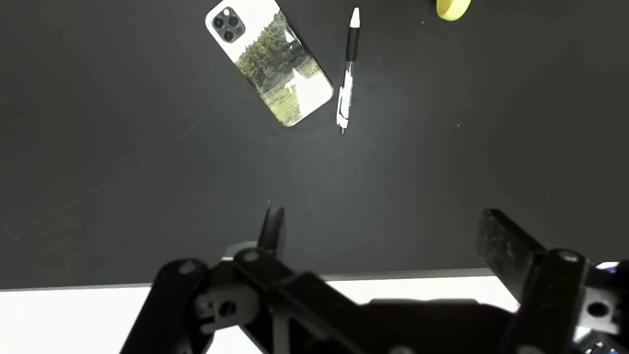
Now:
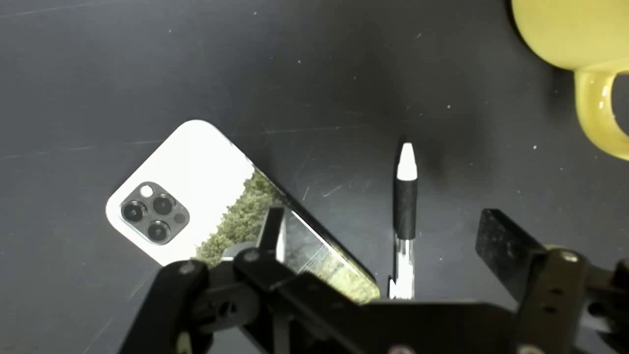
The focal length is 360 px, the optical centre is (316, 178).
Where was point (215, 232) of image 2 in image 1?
[256, 40]
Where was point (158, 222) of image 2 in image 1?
[229, 30]
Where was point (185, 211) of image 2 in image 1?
[243, 26]
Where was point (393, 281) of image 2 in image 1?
[342, 88]
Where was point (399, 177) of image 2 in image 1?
[350, 25]
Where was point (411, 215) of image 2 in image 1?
[354, 48]
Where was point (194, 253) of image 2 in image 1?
[244, 51]
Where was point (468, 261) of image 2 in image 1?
[382, 83]
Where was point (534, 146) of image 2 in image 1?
[422, 21]
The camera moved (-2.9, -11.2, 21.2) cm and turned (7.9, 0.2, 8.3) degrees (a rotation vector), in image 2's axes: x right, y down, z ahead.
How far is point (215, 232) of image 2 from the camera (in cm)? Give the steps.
Same point in image 1: (256, 40)
Lens distortion: small
Without the rotation = (256, 40) rotated by (-7.9, -0.2, -8.3) degrees = (242, 104)
Shift in y = 104 - 232 = -128 px
Pixels from centre = 104 - 178 = -74 px
Depth = (focal length * move down - pixels from centre * move ahead) / shift = (360 * (-11.2) - (-74) * 21.2) / (-128) = (-4032 - (-1568.8)) / (-128) = -2463.2 / (-128) = 19.2 cm
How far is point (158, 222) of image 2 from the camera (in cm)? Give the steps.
Same point in image 1: (229, 30)
Lens distortion: small
Without the rotation = (229, 30) rotated by (-7.9, -0.2, -8.3) degrees = (215, 98)
Shift in y = 98 - 222 = -124 px
Pixels from centre = 98 - 178 = -80 px
Depth = (focal length * move down - pixels from centre * move ahead) / shift = (360 * (-11.2) - (-80) * 21.2) / (-124) = (-4032 - (-1696)) / (-124) = -2336 / (-124) = 18.8 cm
